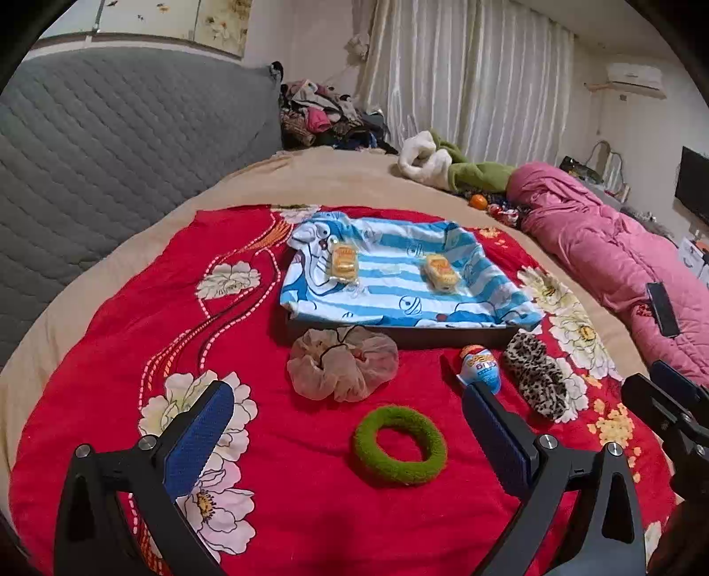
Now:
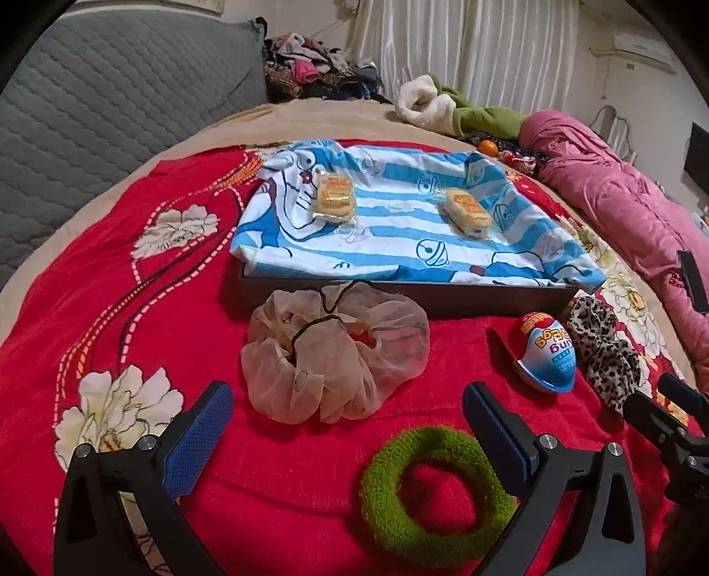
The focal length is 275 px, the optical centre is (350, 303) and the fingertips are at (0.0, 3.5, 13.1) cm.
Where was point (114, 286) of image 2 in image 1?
[185, 316]
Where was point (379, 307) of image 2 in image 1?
[368, 340]
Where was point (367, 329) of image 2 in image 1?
[361, 352]
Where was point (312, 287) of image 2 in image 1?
[331, 328]
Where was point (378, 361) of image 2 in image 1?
[367, 370]
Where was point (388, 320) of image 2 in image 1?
[373, 347]
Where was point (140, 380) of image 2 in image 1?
[216, 379]
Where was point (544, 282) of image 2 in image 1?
[487, 324]
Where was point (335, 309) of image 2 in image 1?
[344, 340]
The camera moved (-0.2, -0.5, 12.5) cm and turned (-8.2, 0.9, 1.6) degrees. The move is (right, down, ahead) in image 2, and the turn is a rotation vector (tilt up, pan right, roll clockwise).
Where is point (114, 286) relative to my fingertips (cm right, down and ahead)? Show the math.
Same point in image 1: (185, 316)
Lens distortion: too large to triangulate
Depth by eye ~ 17.7 cm
Right of the camera ~ -21.1 cm
Down from the camera ~ -1.5 cm
Offset = (right, down, depth) - fingertips = (-21.1, -1.5, 17.7) - (0.0, 3.5, 13.1) = (-21.1, -5.0, 4.6) cm
Between the fingers? no
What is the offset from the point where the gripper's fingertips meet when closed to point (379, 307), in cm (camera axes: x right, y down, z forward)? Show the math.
Same point in image 1: (368, 340)
Lens distortion: small
Corrected for the turn = (368, 340) rotated by (8.2, -0.9, -1.6) degrees = (364, 300)
Parallax in x = 364 - 379 = -15 px
Pixels from centre = 364 - 350 = 14 px
Depth = (focal length * move right - pixels from centre * move ahead) / parallax = (275 * (-0.2) - 14 * 12.5) / (-15) = (-55 - 175) / (-15) = -230 / (-15) = 15.3 cm
Right of the camera = (x - centre x) * depth / focal length = (379 - 350) * 15.3 / 275 = 1.6 cm
Down from the camera = (y - centre y) * depth / focal length = (307 - 303) * 15.3 / 275 = 0.2 cm
Offset = (right, down, depth) - fingertips = (1.6, 0.2, 15.3) - (0.0, 3.5, 13.1) = (1.6, -3.3, 2.2) cm
Between the fingers? no
